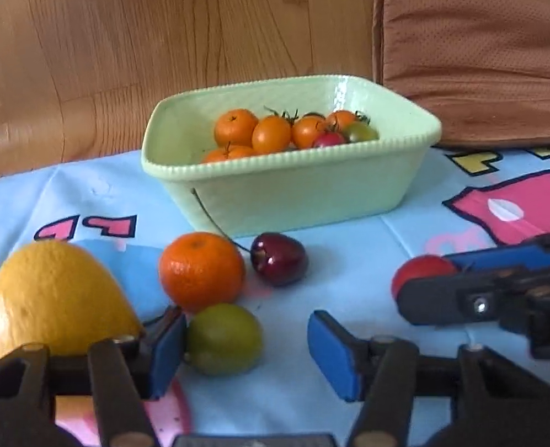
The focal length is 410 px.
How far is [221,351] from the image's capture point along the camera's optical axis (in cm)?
14.3

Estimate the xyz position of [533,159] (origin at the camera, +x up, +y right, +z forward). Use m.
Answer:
(0.053, 0.218, 0.294)

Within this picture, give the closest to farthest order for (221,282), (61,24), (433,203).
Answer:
1. (221,282)
2. (433,203)
3. (61,24)

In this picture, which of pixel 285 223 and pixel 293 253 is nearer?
pixel 293 253

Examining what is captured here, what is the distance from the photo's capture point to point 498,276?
4.61 inches

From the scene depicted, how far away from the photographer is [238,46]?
0.384 m

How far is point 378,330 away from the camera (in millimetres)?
169

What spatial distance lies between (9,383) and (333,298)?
14.3 cm

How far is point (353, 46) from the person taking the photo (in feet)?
1.326

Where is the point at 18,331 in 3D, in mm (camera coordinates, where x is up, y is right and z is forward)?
(-31, -74, 99)

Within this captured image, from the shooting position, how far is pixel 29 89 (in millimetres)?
354

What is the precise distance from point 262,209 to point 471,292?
12.1 centimetres

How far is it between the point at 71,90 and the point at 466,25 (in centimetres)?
43.1

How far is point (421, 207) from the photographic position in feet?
0.806

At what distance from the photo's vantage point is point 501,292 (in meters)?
0.115

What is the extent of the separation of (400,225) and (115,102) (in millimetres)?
308

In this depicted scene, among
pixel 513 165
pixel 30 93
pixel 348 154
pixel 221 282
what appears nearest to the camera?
pixel 221 282

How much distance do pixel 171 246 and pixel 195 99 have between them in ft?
0.631

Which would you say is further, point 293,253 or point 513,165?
point 513,165

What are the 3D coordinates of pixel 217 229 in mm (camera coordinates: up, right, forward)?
(-4, -32, 227)

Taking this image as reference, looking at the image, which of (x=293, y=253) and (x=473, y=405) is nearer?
(x=473, y=405)

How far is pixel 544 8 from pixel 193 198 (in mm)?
495

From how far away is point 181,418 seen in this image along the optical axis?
0.139 m
